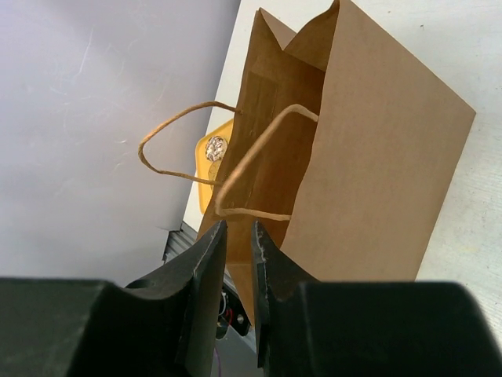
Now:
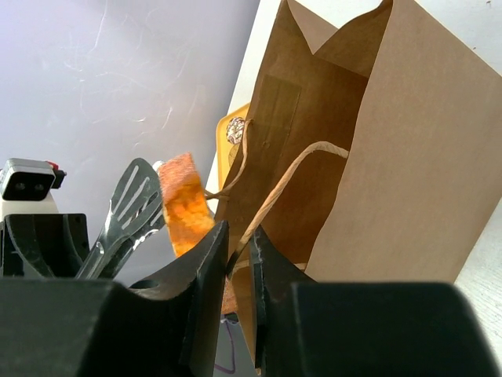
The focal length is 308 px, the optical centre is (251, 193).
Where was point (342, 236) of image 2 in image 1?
[319, 191]
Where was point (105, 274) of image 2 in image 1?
moved
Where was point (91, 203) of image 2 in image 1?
[72, 224]
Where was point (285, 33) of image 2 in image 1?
[262, 37]
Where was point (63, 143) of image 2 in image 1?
[46, 164]
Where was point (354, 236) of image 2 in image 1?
[329, 194]
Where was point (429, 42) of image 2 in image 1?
[372, 36]
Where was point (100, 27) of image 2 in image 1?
[84, 55]
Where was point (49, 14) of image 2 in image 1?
[37, 43]
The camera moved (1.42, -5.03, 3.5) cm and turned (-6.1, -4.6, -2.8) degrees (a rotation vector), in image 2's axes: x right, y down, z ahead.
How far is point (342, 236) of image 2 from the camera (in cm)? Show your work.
In image 1: (319, 191)
Lens distortion: small
With the camera's turn undone = (319, 191) rotated by (6.1, 4.6, 2.8) degrees = (347, 162)
Parallax in y = 162 - 236 = -74 px
Pixels from centre = 162 - 193 = -31 px
Depth = (focal length * move down - pixels from centre * move ahead) / parallax = (308 * (-5.03) - (-31) * 3.5) / (-74) = (-1549.24 - (-108.5)) / (-74) = -1440.74 / (-74) = 19.5 cm
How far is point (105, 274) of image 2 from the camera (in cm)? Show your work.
In image 1: it moved, so can't triangulate
Estimated depth ≈ 25.6 cm
